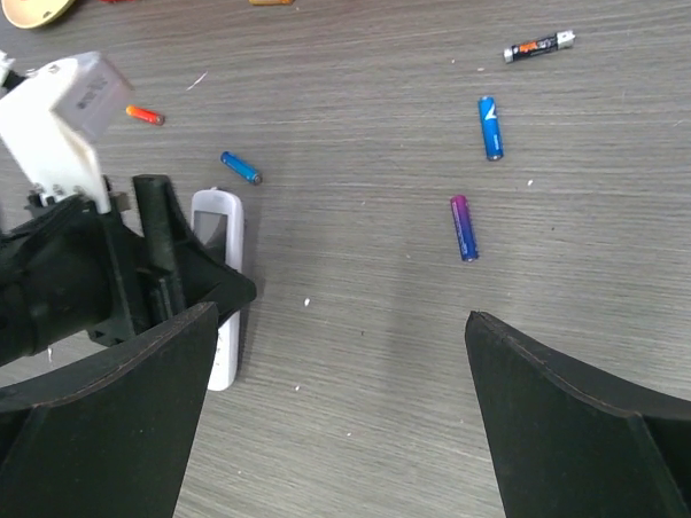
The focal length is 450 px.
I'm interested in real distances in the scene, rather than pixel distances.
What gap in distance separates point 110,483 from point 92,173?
0.169m

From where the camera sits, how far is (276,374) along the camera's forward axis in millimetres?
328

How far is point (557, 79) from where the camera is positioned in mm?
289

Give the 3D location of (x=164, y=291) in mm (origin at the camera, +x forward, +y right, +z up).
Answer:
(234, -94, -17)

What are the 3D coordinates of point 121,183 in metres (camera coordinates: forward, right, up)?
(0.427, -0.213, 0.071)

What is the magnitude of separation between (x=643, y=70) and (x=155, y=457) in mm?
322

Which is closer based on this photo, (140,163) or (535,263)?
(535,263)

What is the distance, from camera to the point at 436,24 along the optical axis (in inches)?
12.95

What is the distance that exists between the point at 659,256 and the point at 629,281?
0.021 meters

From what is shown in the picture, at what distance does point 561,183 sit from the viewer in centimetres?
27.6

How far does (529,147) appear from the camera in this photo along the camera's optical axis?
288mm

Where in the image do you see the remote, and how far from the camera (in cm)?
(226, 354), 31.9 cm

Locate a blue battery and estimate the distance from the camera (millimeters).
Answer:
(489, 127), 291 millimeters

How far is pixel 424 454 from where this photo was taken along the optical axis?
278 millimetres

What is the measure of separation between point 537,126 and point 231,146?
241 millimetres

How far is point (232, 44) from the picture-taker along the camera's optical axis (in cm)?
40.4

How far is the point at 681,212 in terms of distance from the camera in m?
0.249

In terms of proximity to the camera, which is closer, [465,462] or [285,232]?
[465,462]

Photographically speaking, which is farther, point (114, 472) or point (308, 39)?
point (308, 39)
